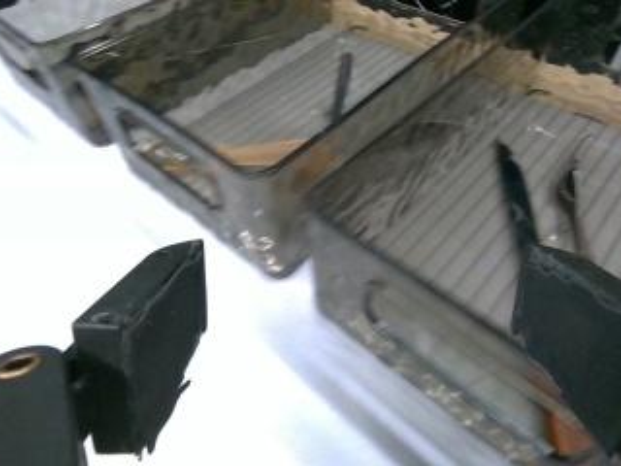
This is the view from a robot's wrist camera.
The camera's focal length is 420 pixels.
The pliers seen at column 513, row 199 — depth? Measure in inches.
It's 9.7 inches away.
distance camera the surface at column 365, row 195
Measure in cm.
Close to 19.2 centimeters.
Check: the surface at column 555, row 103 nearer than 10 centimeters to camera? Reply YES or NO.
NO.
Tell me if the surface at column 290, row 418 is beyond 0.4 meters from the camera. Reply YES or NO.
NO.
